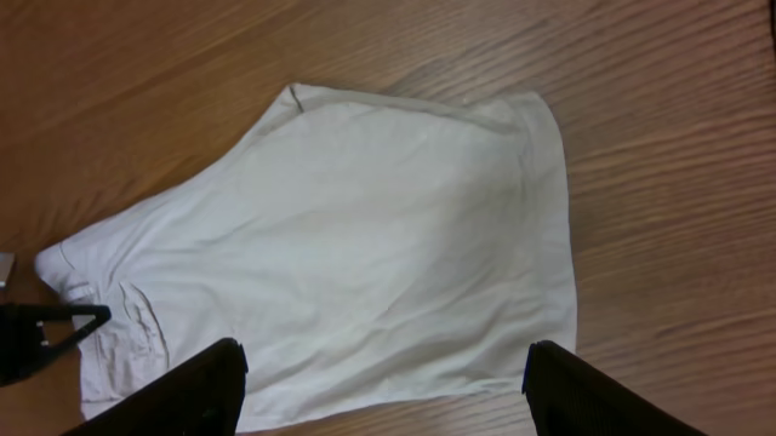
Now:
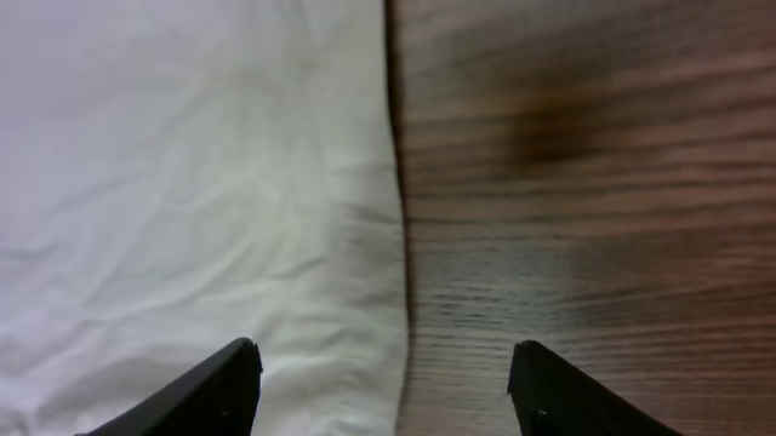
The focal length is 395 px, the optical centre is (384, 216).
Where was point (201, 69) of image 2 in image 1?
[302, 206]
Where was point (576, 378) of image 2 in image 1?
on the gripper
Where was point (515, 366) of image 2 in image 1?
on the gripper
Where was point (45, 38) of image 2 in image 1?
[233, 199]
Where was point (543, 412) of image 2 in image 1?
on the gripper
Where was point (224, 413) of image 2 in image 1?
on the gripper
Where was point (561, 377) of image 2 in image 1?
on the gripper
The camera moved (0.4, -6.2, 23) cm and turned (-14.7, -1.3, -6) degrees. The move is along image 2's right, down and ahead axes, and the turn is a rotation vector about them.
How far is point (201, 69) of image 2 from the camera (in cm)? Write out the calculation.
Match in image 1: (302, 206)
Lens distortion: small
Without the rotation = (302, 206) rotated by (14.7, 1.3, 6) degrees = (315, 93)
Disparity in x = 315 - 201 = 114 px
Pixels from centre = 315 - 384 = -69 px
Depth = (focal length · move right - pixels from centre · move ahead) / disparity = (395 · 0.4 - (-69) · 23) / 114 = (158 - (-1587)) / 114 = 1745 / 114 = 15.3 cm
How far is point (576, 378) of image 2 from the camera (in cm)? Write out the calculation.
Match in image 1: it moves with the camera, so can't triangulate
Estimated depth ≈ 7.1 cm
